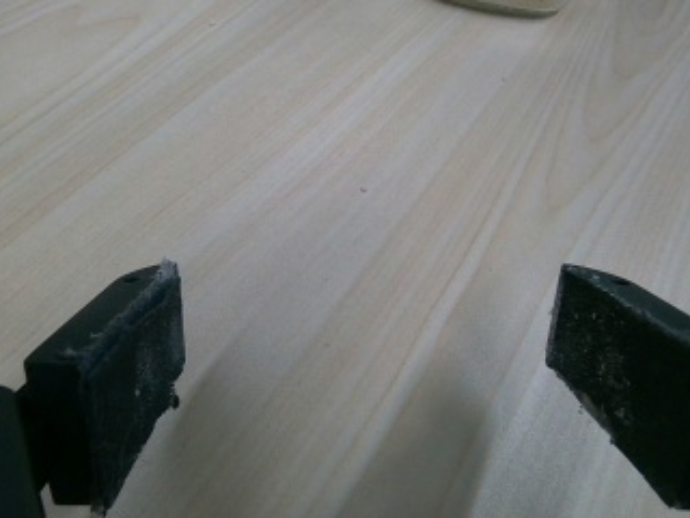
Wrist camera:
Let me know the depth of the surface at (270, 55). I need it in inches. ~6.9 in
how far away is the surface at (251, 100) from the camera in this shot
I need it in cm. ~16.3 cm
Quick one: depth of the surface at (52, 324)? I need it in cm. ~11.6 cm
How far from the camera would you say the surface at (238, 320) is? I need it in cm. ~12.3 cm
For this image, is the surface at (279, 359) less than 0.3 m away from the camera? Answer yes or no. yes
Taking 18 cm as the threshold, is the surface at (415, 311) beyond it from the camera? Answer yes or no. no
